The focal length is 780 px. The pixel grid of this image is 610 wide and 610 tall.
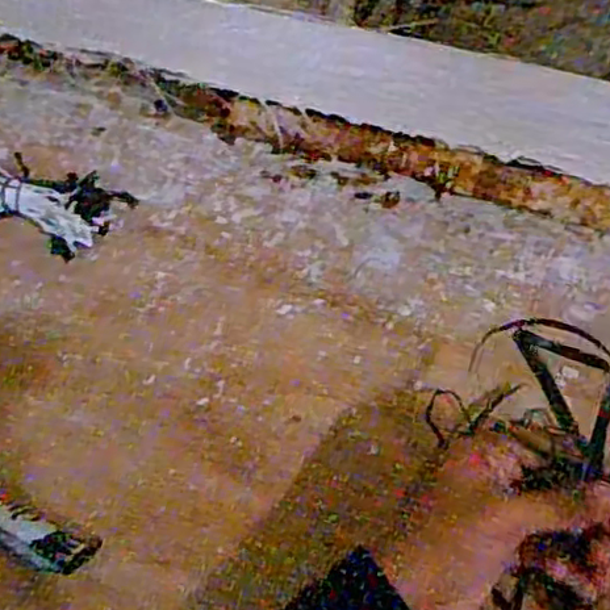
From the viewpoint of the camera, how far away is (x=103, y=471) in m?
0.46

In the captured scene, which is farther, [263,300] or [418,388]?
[263,300]

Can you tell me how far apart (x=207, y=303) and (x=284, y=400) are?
0.10 m

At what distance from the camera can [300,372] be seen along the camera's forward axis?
0.53 metres

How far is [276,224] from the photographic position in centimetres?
61.9

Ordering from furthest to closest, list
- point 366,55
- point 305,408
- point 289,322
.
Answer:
point 366,55, point 289,322, point 305,408

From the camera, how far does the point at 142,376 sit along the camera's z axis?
0.52 meters

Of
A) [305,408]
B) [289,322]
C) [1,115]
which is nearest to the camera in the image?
[305,408]

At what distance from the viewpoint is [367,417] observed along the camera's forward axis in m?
0.50

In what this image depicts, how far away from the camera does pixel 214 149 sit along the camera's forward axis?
2.235 ft

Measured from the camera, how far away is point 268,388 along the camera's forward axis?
515mm

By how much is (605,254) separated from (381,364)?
0.656 feet

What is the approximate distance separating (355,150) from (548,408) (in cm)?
27.6

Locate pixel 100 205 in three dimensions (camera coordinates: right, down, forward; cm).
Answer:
(-16.1, -7.8, 60.6)

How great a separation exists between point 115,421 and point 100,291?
0.12 m

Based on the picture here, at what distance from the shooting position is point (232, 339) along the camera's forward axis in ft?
1.78

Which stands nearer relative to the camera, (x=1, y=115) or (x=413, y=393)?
(x=413, y=393)

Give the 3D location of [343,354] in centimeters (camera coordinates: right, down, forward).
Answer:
(2.7, 3.4, 53.7)

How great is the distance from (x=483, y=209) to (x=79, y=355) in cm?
33.2

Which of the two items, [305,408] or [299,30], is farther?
[299,30]

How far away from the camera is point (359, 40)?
64.1 centimetres

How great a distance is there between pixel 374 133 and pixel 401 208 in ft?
0.21

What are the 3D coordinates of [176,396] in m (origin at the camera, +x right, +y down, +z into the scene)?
(-0.084, 0.060, 0.508)
